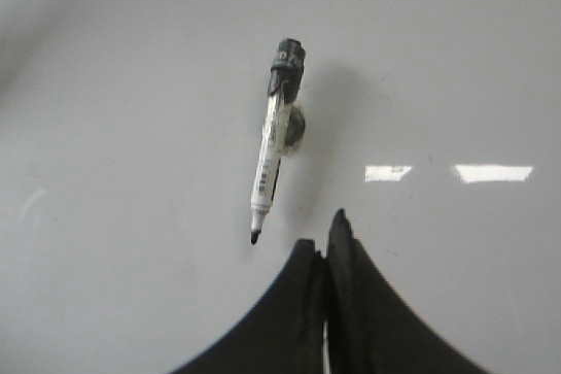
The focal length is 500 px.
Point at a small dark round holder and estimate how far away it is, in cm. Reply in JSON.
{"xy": [294, 130], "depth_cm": 35.0}
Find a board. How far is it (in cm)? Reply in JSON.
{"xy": [515, 59], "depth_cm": 36.5}
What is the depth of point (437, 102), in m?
0.36
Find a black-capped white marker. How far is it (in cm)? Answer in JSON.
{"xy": [271, 151], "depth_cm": 33.6}
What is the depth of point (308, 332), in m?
0.08
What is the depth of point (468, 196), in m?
0.35
